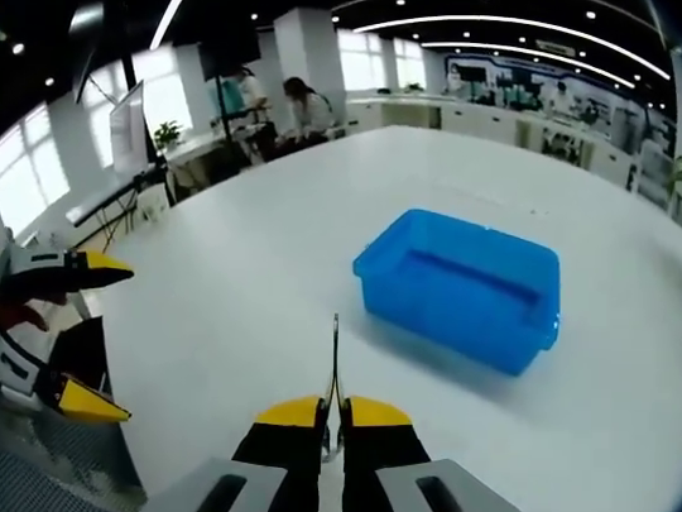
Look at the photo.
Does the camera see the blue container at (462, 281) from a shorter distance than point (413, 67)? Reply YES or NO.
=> YES
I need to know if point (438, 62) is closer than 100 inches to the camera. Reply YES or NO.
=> NO
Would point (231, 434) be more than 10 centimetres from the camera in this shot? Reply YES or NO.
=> YES
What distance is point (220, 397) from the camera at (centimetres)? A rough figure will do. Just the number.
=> 18
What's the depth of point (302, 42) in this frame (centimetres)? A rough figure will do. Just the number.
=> 299
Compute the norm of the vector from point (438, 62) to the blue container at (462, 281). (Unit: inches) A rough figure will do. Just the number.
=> 268
